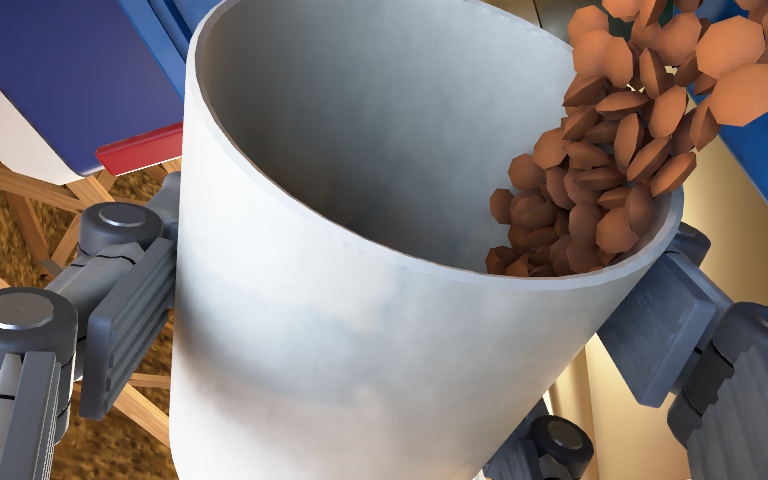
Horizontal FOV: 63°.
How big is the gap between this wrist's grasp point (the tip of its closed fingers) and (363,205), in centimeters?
3.0

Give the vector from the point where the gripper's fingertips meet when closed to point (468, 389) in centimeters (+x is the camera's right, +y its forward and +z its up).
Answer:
(1.6, -5.6, -1.0)

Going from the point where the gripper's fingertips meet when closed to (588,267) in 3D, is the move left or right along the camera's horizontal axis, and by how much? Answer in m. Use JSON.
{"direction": "right", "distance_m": 0.040}

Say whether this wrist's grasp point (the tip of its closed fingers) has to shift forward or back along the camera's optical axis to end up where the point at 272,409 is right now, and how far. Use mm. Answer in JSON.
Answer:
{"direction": "back", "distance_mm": 46}

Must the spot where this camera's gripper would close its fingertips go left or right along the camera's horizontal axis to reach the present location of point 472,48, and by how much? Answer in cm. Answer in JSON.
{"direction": "right", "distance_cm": 2.3}

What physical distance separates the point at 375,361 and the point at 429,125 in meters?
0.079

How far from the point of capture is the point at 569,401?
277mm

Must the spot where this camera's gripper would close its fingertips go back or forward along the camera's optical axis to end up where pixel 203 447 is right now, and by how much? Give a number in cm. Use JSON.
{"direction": "back", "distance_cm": 2.0}

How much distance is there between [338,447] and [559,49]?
0.283 feet

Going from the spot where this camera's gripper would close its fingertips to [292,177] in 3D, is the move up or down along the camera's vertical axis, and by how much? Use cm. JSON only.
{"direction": "up", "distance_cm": 2.6}

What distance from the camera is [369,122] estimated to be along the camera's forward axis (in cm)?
15.0

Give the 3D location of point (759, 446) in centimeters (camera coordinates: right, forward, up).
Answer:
(4.2, 7.2, -2.3)

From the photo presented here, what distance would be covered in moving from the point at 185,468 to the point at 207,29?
0.319 feet

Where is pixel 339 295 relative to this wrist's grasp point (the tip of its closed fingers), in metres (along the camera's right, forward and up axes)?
(-0.002, -0.069, 0.004)

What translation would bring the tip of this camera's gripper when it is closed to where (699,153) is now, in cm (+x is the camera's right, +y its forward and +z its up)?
(9.5, 3.5, 3.6)

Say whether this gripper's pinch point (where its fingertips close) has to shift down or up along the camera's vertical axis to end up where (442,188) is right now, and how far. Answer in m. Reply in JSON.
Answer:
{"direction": "up", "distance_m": 0.024}

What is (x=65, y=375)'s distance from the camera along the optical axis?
0.302 feet

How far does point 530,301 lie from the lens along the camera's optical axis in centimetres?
7.6

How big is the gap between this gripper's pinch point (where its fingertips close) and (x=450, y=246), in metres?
0.032

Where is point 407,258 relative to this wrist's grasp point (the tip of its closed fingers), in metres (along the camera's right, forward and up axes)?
(0.007, -0.075, 0.009)
